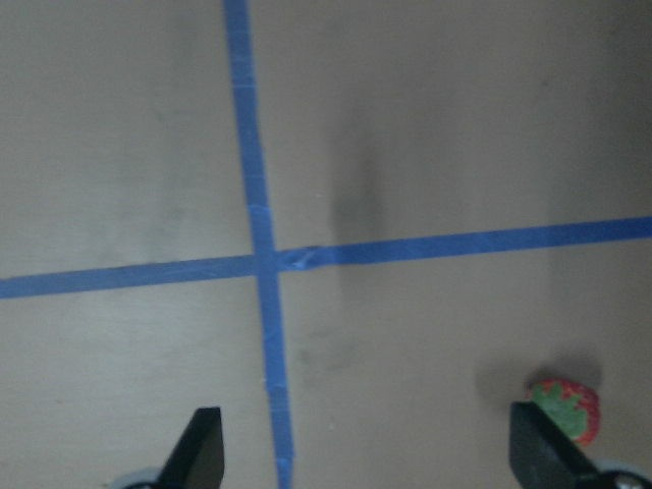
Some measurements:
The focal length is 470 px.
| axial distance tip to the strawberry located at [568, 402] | 44 mm |
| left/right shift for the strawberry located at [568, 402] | 92 mm right |
